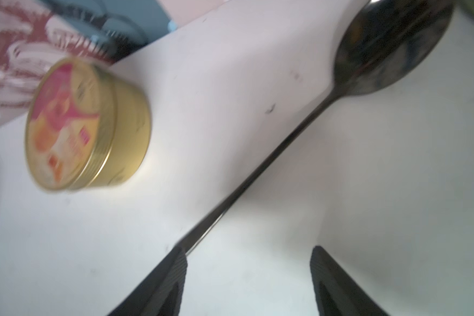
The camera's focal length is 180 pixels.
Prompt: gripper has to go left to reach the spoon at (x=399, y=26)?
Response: no

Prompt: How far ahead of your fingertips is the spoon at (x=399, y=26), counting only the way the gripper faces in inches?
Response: roughly 2 inches

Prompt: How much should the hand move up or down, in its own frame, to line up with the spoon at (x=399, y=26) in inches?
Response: up by 4 inches

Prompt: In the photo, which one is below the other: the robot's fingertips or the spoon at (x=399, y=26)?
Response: the robot's fingertips

